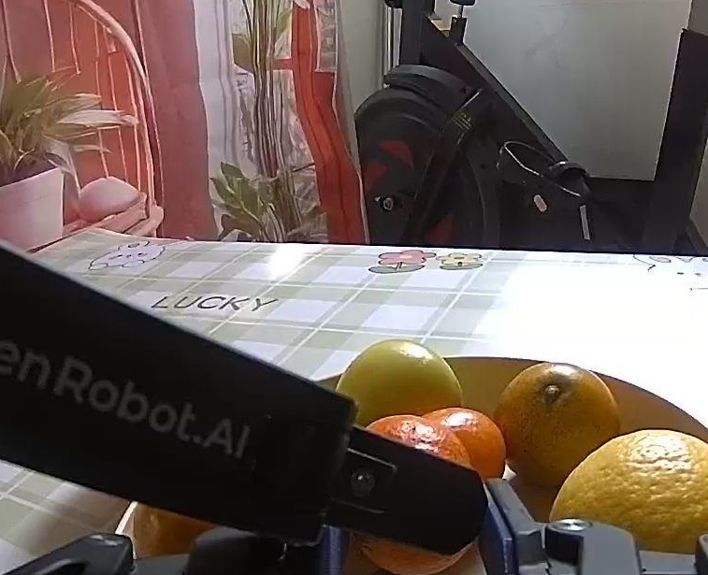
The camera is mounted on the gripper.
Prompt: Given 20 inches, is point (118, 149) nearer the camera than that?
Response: no

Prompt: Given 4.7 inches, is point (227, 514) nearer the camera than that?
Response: yes

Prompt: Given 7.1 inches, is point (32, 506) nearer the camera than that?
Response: no

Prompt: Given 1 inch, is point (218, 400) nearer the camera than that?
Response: no

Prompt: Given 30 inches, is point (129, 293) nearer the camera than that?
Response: yes

